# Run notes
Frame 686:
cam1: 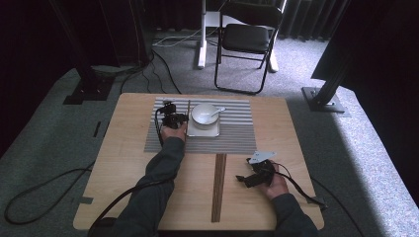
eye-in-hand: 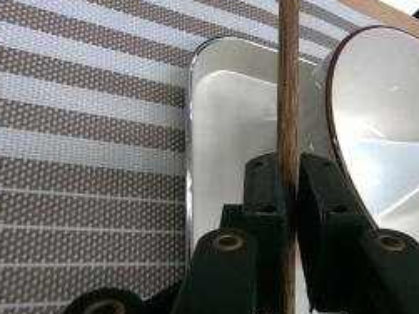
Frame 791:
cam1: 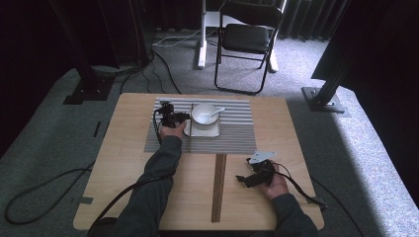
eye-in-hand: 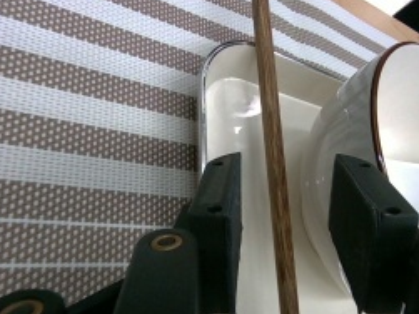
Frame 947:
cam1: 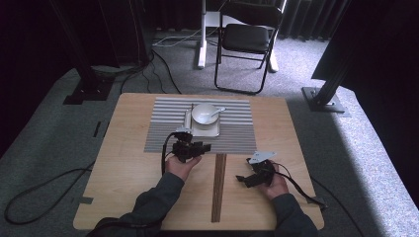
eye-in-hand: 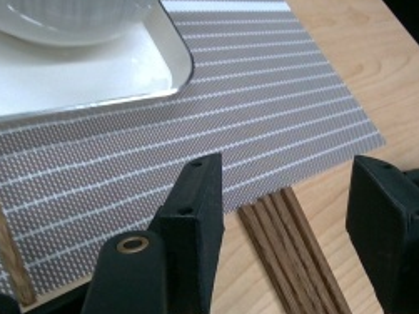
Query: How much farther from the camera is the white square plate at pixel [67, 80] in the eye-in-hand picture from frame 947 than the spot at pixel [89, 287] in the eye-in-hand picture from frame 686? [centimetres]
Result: 7.1 cm.
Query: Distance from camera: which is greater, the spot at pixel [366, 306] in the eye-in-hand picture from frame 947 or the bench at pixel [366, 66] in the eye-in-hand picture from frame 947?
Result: The bench at pixel [366, 66] in the eye-in-hand picture from frame 947.
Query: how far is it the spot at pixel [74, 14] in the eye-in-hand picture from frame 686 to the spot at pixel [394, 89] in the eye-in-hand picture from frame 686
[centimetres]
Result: 15.2 cm.
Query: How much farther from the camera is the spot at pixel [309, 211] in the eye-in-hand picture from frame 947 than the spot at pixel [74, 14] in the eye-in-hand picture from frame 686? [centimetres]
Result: 5.2 cm.
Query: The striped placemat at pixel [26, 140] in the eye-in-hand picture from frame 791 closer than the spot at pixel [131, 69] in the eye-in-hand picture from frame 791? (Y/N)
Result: Y.
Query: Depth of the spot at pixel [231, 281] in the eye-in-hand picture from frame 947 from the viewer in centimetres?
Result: 17.8 cm.
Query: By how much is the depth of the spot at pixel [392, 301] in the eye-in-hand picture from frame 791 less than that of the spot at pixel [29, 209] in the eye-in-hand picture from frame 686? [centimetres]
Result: 6.0 cm.
